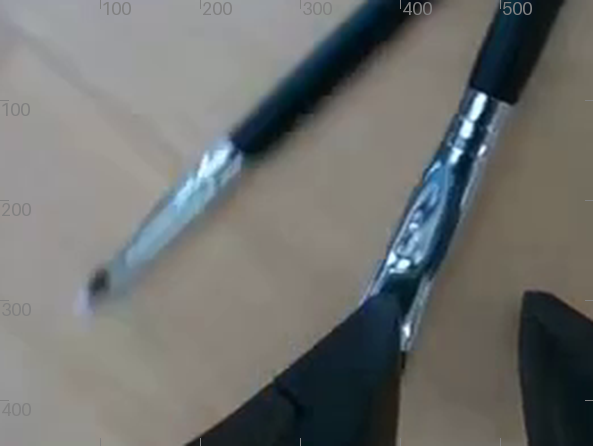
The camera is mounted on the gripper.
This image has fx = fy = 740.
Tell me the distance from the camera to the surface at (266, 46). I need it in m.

0.124

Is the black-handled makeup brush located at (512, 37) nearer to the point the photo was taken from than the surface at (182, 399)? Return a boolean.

true

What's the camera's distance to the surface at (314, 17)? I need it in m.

0.121

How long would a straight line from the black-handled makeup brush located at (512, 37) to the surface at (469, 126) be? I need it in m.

0.015

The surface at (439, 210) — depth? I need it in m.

0.118

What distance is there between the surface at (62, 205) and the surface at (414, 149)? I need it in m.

0.065

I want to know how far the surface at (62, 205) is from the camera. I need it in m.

0.139

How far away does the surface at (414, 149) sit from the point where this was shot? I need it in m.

0.119

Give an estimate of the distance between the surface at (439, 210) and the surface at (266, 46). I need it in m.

0.040

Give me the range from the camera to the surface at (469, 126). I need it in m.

0.114

